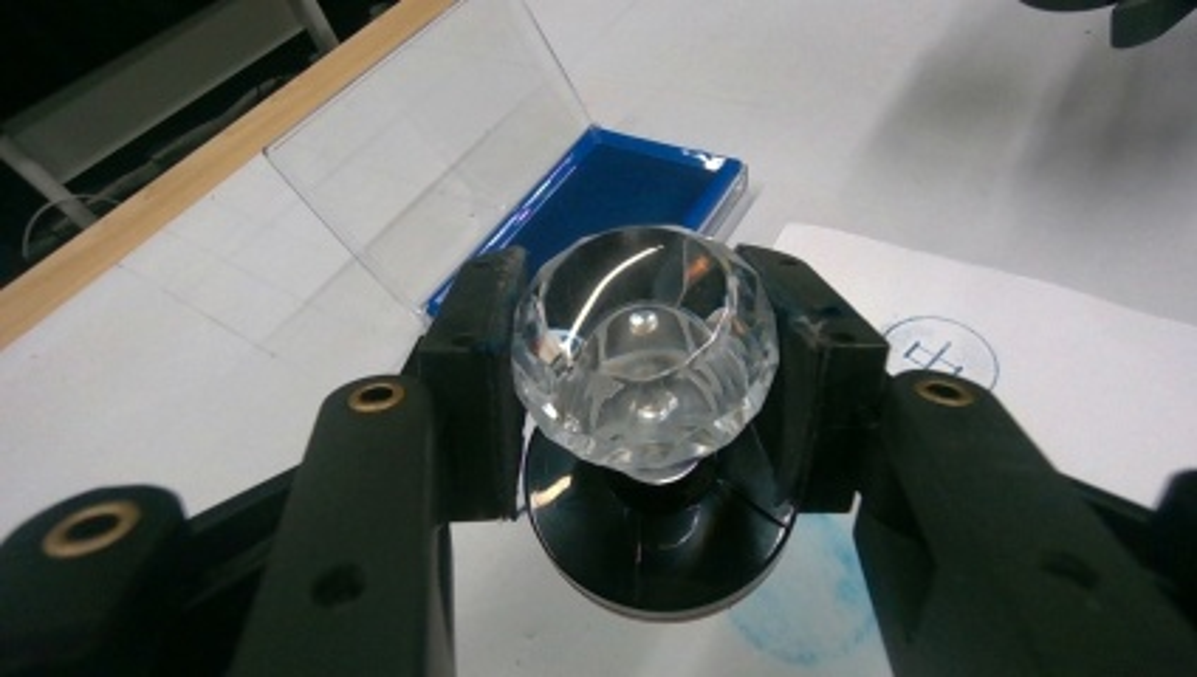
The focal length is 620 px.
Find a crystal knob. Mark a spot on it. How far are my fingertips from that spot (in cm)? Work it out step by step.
Where the fingertips would meet: pixel (626, 312), depth ≈ 10.8 cm
Crystal knob: pixel (659, 401), depth ≈ 8.7 cm
Forward = object depth - fingertip depth = 8.7 - 10.8 = -2.1 cm
Right of the fingertips ≈ 0.4 cm
Down from the fingertips ≈ 1.4 cm
Distance = √(forward² + right² + down²) = √((-2.1)² + 0.4² + 1.4²) = 2.6 cm
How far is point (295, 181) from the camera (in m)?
0.23
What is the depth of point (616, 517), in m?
0.10
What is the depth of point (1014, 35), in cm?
32.4
